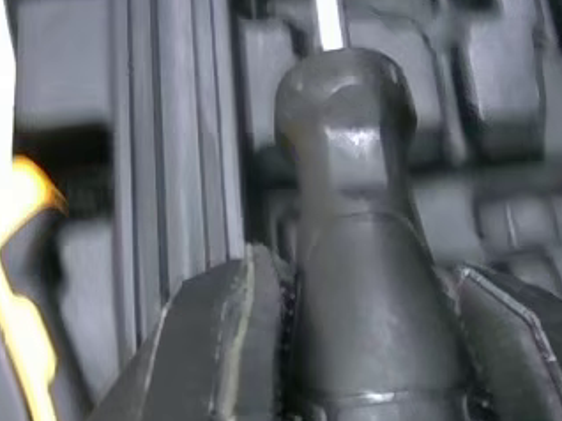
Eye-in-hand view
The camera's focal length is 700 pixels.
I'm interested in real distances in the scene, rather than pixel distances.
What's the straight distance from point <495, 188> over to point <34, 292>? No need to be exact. 3 inches.
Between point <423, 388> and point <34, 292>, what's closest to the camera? Point <423, 388>.
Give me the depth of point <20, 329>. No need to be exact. 4 inches.
